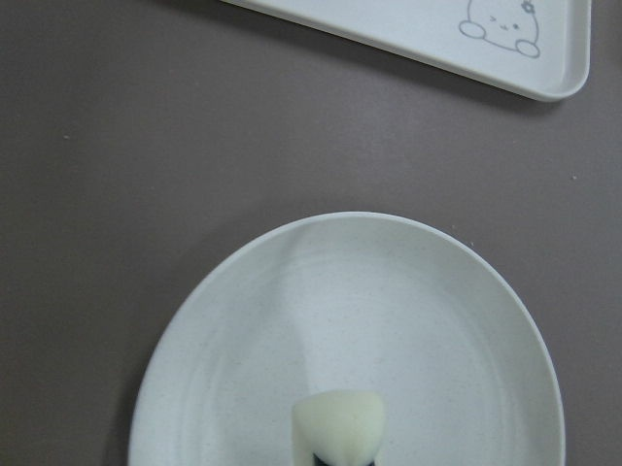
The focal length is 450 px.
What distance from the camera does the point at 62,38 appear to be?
0.213 meters

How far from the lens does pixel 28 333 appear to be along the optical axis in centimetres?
17.8

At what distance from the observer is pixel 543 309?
23.0 centimetres

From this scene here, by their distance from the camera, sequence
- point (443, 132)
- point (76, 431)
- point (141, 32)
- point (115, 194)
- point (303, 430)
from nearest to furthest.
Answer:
point (303, 430) → point (76, 431) → point (115, 194) → point (141, 32) → point (443, 132)

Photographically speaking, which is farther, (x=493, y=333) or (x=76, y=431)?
(x=493, y=333)

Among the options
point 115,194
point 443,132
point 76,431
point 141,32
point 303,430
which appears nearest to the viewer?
point 303,430

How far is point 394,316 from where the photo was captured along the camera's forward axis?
0.212m

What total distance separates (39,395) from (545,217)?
25.1 centimetres

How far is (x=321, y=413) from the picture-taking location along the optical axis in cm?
13.3

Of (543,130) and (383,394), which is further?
(543,130)

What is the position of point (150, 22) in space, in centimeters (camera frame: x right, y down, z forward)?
(-8.0, -10.6, 22.4)

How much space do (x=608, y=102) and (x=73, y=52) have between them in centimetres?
29.7

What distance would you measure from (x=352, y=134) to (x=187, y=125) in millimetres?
82

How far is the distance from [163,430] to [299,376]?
2.29 inches

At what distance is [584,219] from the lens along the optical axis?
247mm

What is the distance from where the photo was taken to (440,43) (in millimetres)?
252

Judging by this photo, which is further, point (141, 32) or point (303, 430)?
point (141, 32)

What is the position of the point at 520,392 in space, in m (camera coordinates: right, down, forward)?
(0.099, 0.074, 0.213)

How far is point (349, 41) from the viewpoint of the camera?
24.5 centimetres

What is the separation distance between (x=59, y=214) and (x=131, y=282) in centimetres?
4.3

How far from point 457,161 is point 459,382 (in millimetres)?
112

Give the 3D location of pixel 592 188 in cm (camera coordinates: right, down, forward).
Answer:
(15.7, -2.6, 25.3)

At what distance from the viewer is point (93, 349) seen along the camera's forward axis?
18.2 cm
